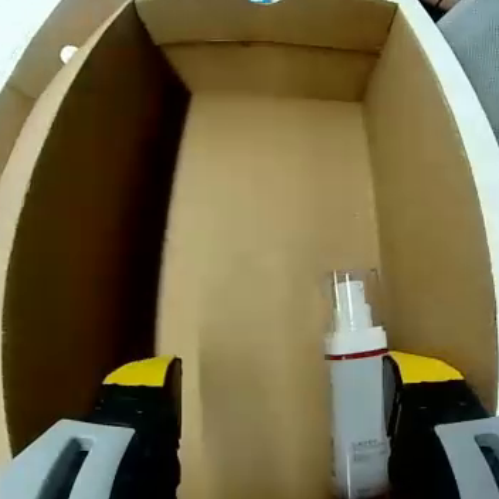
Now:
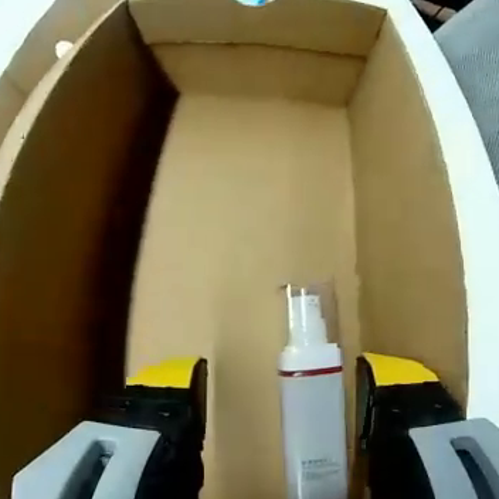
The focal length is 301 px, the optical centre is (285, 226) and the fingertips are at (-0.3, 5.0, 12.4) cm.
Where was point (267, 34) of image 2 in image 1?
[277, 32]
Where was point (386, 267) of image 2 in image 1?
[410, 260]
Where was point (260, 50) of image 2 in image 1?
[271, 48]
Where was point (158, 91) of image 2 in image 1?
[170, 92]
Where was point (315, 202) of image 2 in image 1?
[336, 197]
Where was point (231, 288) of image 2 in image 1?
[259, 282]
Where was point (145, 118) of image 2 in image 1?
[159, 119]
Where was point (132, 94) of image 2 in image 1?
[144, 96]
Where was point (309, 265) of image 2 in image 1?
[335, 258]
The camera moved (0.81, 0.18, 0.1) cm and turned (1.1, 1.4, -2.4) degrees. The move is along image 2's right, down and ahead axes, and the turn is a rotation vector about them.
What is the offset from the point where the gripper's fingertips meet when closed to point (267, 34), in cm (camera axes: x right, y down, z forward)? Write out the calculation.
Same point in image 1: (277, 32)
Lens distortion: too large to triangulate
Estimated depth ≈ 15.0 cm
Right of the camera ≈ -1.0 cm
Down from the camera ≈ -11.2 cm
Offset = (right, down, depth) - fingertips = (-1.0, -11.2, 15.0) - (-0.3, 5.0, 12.4) = (-0.7, -16.2, 2.6) cm
Between the fingers? no
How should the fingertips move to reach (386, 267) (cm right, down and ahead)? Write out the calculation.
Same point in image 1: (410, 260)
Lens distortion: too large to triangulate
Estimated depth ≈ 13.3 cm
Right of the camera ≈ 4.7 cm
Down from the camera ≈ 1.9 cm
Offset = (right, down, depth) - fingertips = (4.7, 1.9, 13.3) - (-0.3, 5.0, 12.4) = (5.0, -3.1, 0.9) cm
Between the fingers? no
